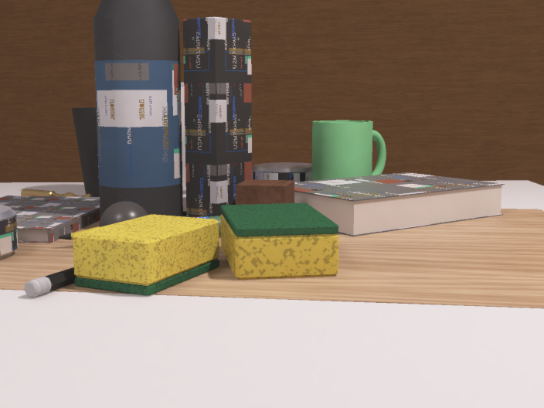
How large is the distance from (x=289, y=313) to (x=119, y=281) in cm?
11.5

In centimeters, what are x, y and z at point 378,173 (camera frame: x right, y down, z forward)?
(12.3, -3.5, 92.6)

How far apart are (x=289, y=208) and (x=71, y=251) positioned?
0.571ft

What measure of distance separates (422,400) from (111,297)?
0.229 m

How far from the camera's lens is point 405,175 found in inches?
34.42

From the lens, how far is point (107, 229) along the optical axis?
1.717 feet

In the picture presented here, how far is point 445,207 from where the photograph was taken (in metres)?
0.749

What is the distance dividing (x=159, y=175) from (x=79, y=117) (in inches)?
9.96

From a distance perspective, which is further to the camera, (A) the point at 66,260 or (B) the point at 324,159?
(B) the point at 324,159

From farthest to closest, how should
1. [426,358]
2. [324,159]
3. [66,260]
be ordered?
[324,159] > [66,260] > [426,358]

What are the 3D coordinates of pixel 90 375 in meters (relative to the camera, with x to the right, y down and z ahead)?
(-0.081, 0.076, 0.354)

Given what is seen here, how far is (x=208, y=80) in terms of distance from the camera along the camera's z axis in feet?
2.287

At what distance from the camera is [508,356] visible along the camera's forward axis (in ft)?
1.242

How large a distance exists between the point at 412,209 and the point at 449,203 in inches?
1.93

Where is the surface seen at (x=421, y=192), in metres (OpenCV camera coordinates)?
(0.137, -0.011, 0.731)

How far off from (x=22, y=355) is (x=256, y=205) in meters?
0.276

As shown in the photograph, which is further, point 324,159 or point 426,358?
point 324,159

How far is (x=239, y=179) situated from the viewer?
0.731 metres

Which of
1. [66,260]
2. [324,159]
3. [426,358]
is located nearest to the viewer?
[426,358]

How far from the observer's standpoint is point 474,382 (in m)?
0.345

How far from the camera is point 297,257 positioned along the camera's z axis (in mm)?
531

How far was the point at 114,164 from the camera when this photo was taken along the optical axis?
0.698 meters
